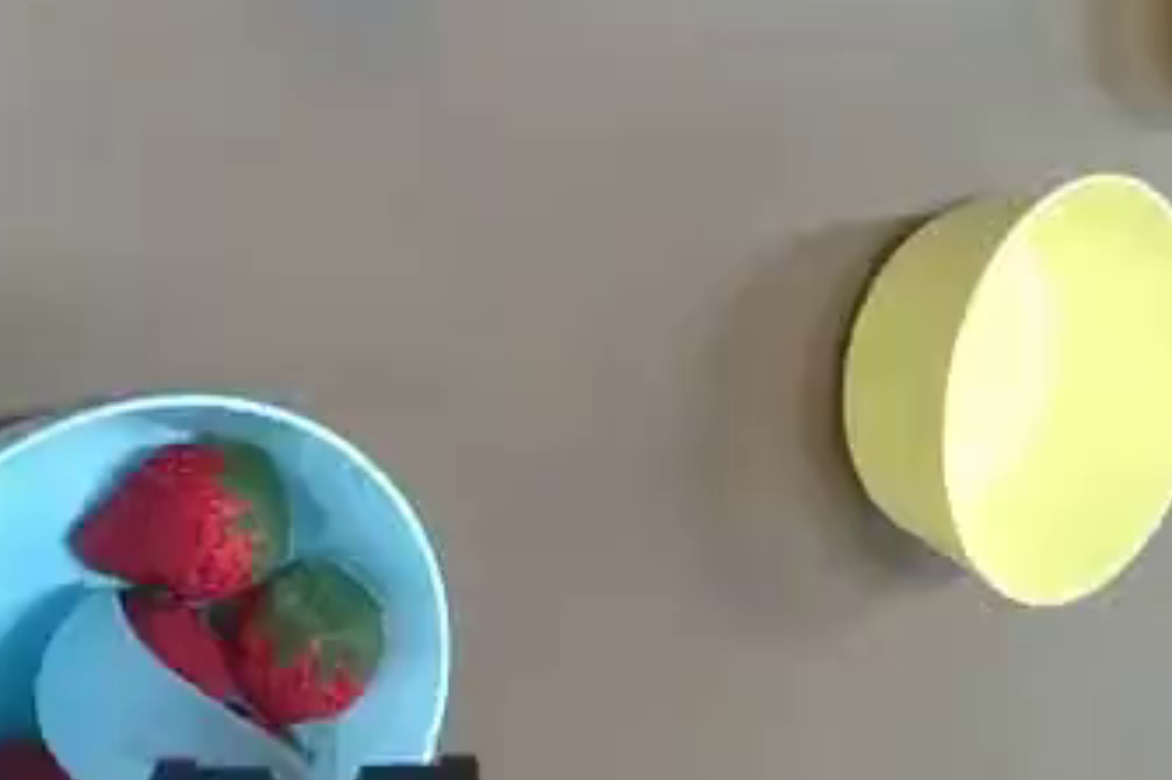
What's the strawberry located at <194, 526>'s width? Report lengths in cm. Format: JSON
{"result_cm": 3.9}
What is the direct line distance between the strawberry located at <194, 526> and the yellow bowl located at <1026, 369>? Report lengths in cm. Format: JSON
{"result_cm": 28.9}
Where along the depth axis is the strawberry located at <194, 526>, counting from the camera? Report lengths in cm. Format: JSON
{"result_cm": 24.9}
